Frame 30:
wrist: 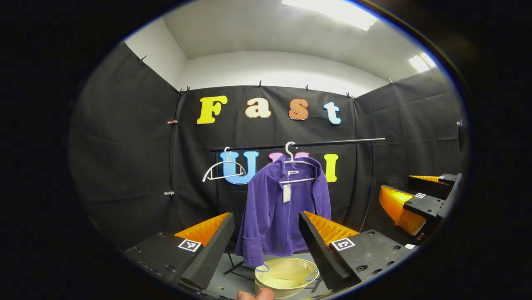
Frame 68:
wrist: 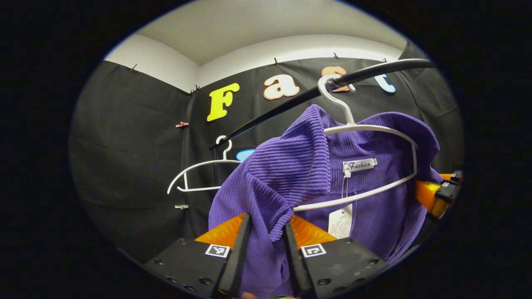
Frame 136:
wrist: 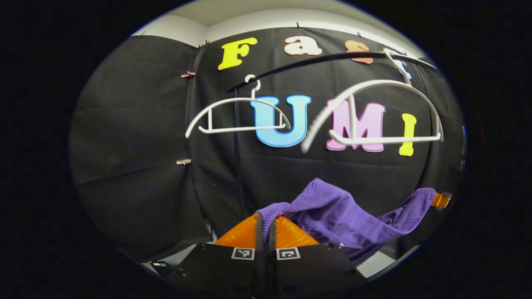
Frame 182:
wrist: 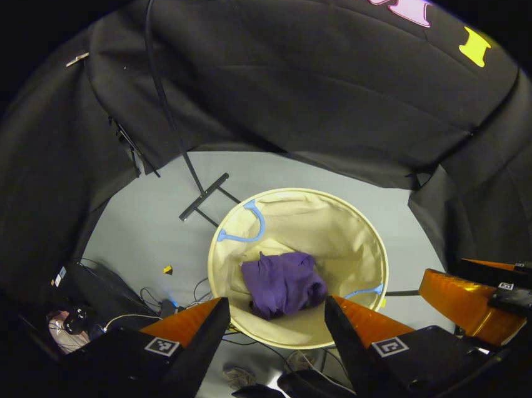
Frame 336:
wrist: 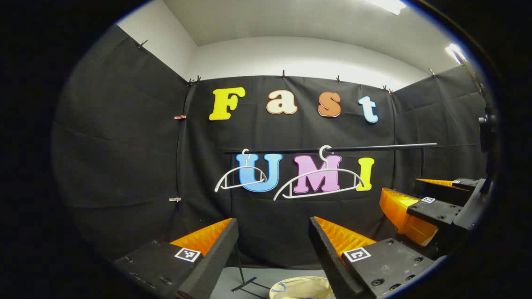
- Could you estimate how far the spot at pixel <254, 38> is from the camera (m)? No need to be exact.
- 1.44 meters
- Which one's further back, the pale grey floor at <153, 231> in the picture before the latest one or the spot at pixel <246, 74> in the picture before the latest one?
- the pale grey floor at <153, 231> in the picture before the latest one
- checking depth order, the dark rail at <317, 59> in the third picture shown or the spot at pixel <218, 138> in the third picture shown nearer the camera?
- the dark rail at <317, 59> in the third picture shown
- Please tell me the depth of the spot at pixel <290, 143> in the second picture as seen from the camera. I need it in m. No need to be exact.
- 0.11 meters
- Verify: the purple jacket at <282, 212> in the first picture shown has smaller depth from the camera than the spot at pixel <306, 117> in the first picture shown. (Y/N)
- Y
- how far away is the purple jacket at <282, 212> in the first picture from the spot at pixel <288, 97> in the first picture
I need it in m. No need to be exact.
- 1.07 meters
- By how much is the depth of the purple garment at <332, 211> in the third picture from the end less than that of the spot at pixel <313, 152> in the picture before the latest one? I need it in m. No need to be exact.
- 0.59 meters
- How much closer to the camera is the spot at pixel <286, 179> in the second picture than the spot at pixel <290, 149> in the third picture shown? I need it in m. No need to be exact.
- 0.55 meters
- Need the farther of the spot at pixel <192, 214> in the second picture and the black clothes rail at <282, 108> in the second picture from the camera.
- the spot at pixel <192, 214> in the second picture
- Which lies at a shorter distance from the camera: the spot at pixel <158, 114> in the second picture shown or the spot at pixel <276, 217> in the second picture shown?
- the spot at pixel <276, 217> in the second picture shown
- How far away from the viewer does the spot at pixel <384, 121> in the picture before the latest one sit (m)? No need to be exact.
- 0.50 meters
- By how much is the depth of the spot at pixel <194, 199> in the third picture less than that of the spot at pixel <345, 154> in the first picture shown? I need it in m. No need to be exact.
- 0.14 meters
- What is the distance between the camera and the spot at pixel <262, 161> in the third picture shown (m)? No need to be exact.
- 0.72 meters
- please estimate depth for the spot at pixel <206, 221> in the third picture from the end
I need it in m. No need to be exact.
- 0.98 meters
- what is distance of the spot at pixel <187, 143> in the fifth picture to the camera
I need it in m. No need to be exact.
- 1.04 meters
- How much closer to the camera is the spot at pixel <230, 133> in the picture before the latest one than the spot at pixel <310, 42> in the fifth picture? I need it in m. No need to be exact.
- 0.65 meters
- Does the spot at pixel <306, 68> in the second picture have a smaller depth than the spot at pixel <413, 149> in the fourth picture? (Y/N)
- N
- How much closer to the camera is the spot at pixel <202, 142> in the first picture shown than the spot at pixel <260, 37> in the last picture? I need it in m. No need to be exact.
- 0.40 meters
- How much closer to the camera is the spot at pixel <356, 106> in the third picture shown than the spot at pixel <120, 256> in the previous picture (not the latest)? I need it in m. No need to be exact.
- 0.16 meters
